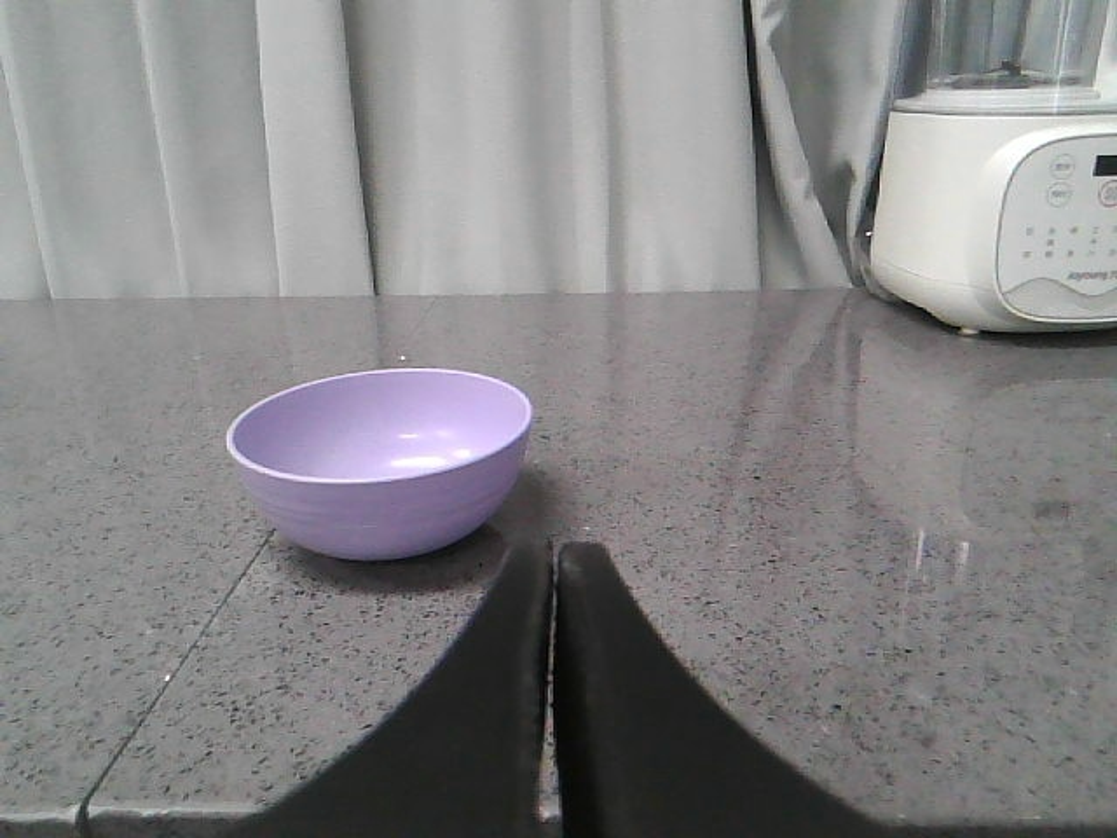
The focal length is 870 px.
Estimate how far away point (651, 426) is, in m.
0.526
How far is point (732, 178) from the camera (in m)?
0.812
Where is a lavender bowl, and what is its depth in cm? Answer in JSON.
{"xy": [381, 463], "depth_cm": 44.0}
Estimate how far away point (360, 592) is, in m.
0.363
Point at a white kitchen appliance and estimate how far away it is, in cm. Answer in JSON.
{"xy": [995, 226], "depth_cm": 61.6}
